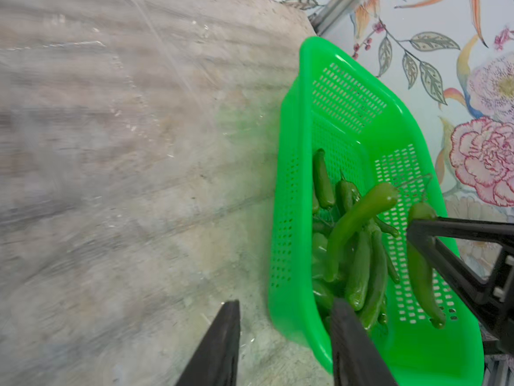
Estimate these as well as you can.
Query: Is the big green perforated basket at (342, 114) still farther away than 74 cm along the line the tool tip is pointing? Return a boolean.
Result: False
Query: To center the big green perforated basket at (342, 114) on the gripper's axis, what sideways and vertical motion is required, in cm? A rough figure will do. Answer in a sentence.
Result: Move 9 cm right and 8 cm down.
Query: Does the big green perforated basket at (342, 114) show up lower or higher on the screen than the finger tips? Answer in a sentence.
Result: The big green perforated basket at (342, 114) is higher in the picture.
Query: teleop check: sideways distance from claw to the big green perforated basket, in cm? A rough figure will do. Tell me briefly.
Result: Should be 9 cm right.
